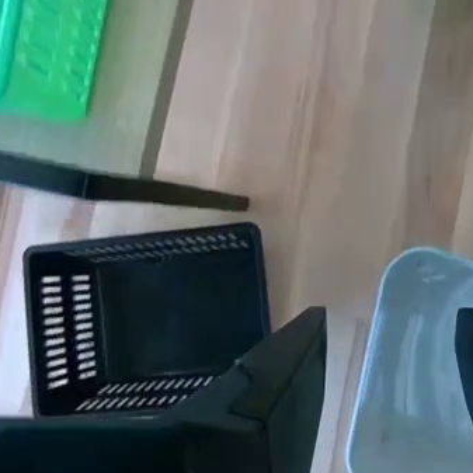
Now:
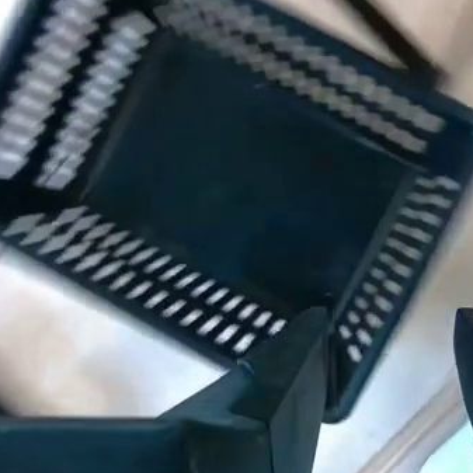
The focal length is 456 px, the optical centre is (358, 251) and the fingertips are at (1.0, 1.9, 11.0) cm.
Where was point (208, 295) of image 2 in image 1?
[191, 385]
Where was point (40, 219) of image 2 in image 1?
[90, 399]
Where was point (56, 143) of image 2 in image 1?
[77, 353]
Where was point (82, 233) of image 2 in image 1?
[113, 392]
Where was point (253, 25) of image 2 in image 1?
[131, 246]
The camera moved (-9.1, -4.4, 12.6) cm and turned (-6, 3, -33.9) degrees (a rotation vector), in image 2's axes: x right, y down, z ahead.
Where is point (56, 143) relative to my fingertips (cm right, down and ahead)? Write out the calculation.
Same point in image 1: (77, 353)
Lens distortion: small, but the parallax is too slight for a reliable depth
Estimated depth ≈ 17.8 cm
Right of the camera = (x - centre x) × depth / focal length = (56 - 358) × 17.8 / 456 = -11.8 cm
Down from the camera = (y - centre y) × depth / focal length = (143 - 251) × 17.8 / 456 = -4.2 cm
Offset = (right, down, depth) - fingertips = (-11.8, -4.2, 17.8) - (1.0, 1.9, 11.0) = (-12.8, -6.1, 6.8) cm
If I closed now, would that point be between the fingertips? no
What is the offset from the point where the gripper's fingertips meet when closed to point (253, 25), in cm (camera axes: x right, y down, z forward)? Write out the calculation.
Same point in image 1: (131, 246)
Lens distortion: small
Corrected for the turn = (131, 246) rotated by (6, -3, 33.9) degrees = (154, 60)
Shift in x = 154 - 253 = -99 px
Pixels from centre = 154 - 358 = -204 px
Depth = (focal length × move right - pixels from centre × move ahead) / shift = (456 × (-9.1) - (-204) × 12.6) / (-99) = (-4149.6 - (-2570.4)) / (-99) = -1579.2 / (-99) = 16.0 cm
Right of the camera = (x - centre x) × depth / focal length = (253 - 358) × 16.0 / 456 = -3.7 cm
Down from the camera = (y - centre y) × depth / focal length = (25 - 251) × 16.0 / 456 = -7.9 cm
Offset = (right, down, depth) - fingertips = (-3.7, -7.9, 16.0) - (1.0, 1.9, 11.0) = (-4.7, -9.8, 5.0) cm
If I closed now, would that point be between the fingertips? no
